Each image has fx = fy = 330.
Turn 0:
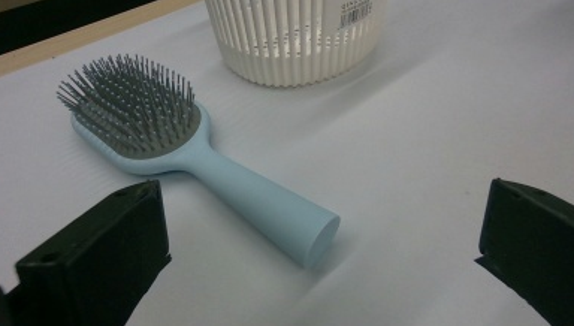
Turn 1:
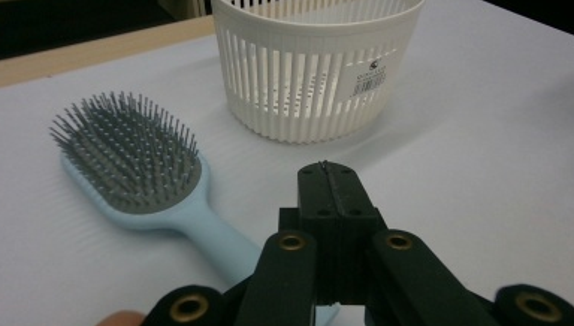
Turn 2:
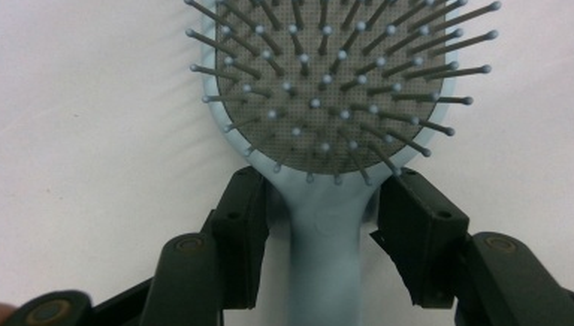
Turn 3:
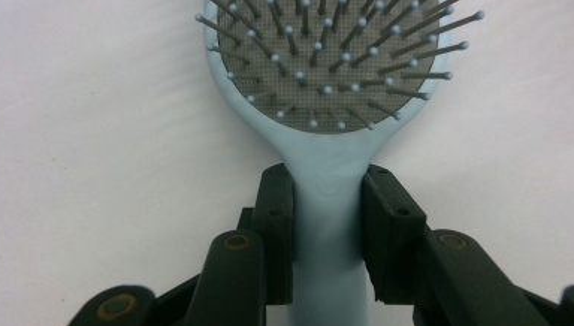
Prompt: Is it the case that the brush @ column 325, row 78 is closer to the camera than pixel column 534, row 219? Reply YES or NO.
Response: YES

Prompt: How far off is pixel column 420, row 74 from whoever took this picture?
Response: Around 3.1 in

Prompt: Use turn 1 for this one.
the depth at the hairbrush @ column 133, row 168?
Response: Around 8.3 in

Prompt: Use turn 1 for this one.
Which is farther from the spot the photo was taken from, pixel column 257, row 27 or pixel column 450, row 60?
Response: Pixel column 450, row 60

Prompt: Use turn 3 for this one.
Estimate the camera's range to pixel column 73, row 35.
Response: Around 4.9 in

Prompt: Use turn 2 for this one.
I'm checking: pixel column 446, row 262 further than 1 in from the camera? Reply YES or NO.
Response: YES

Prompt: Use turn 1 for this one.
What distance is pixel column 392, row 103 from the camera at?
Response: Around 12.7 in

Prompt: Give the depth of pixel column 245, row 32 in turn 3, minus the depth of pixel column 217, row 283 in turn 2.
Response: 1.0 in

